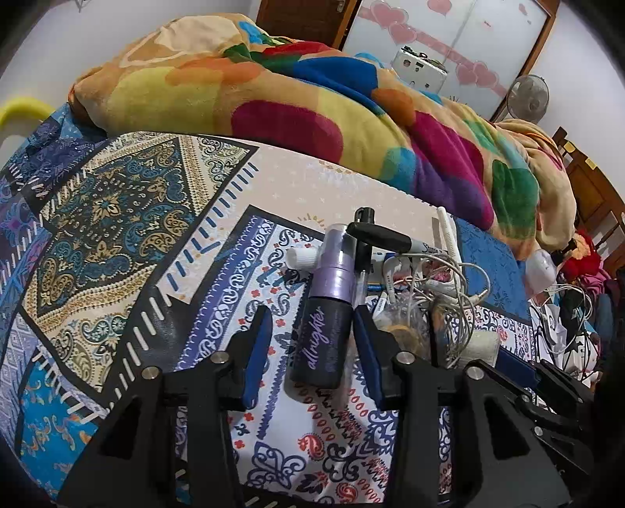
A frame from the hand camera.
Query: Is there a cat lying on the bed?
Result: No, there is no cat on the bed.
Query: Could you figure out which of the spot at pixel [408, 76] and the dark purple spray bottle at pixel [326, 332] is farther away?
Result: spot at pixel [408, 76]
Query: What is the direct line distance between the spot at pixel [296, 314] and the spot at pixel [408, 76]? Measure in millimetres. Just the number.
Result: 1674
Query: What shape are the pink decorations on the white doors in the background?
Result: They are heart-shaped.
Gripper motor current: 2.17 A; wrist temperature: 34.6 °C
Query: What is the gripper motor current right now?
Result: The gripper motor current is 2.17 A.
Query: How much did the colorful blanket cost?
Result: Can't tell from a photo.
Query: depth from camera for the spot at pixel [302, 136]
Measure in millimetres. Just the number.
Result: 251
